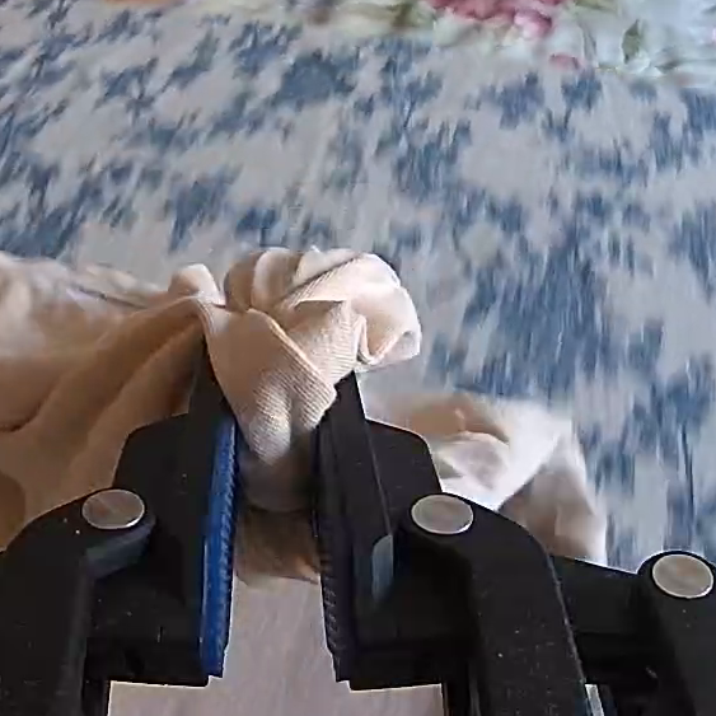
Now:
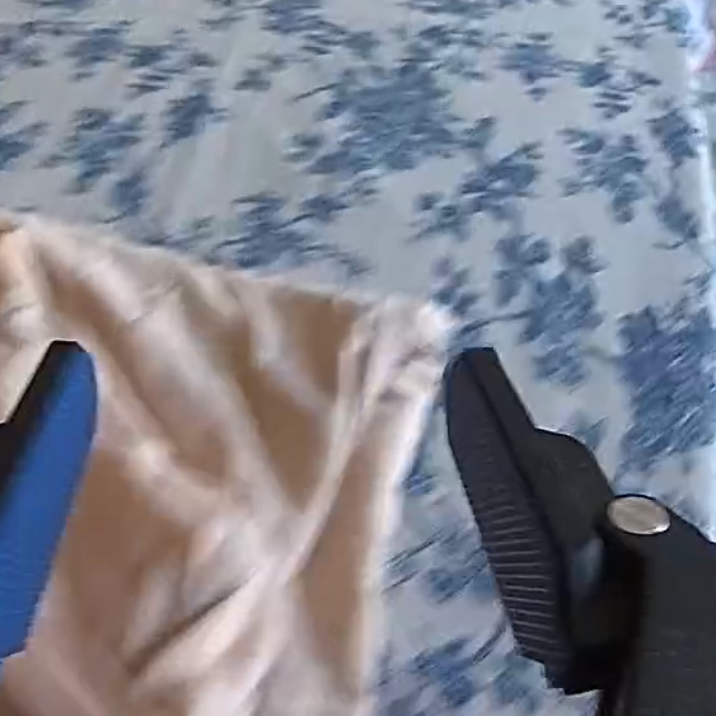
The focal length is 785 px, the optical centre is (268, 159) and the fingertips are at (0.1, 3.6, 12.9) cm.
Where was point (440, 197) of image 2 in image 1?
[602, 427]
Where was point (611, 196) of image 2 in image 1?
out of view
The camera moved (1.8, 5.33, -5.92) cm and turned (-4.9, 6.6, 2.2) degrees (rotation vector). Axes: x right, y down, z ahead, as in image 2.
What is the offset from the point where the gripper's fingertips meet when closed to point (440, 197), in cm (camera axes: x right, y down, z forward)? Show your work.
In image 1: (602, 427)
Lens distortion: too large to triangulate
Depth by eye ~ 31.2 cm
Right of the camera = (x - centre x) * depth / focal length = (440 - 268) * 31.2 / 785 = 6.8 cm
Down from the camera = (y - centre y) * depth / focal length = (197 - 159) * 31.2 / 785 = 1.5 cm
From the fingertips = (right, down, depth) - fingertips = (6.8, 1.5, 31.2) - (0.1, 3.6, 12.9) = (6.7, -2.1, 18.3) cm
Between the fingers? no
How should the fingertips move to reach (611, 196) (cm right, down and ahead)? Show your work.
In image 1: out of view, so can't triangulate
Depth by eye ~ 30.7 cm
Right of the camera ~ 14.4 cm
Down from the camera ~ 1.6 cm
From the fingertips = (right, down, depth) - fingertips = (14.4, 1.6, 30.7) - (0.1, 3.6, 12.9) = (14.3, -2.0, 17.8) cm
Between the fingers? no
